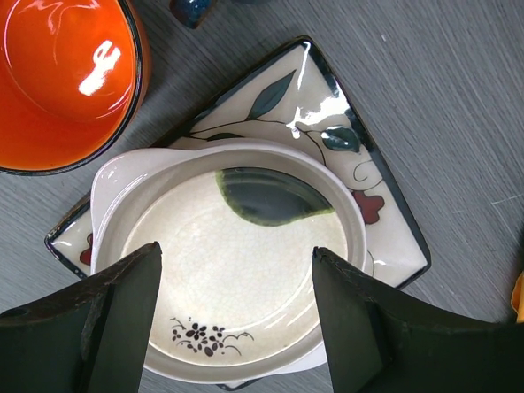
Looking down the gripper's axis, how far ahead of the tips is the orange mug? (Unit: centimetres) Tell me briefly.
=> Around 10.0 cm forward.
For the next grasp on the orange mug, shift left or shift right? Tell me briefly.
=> left
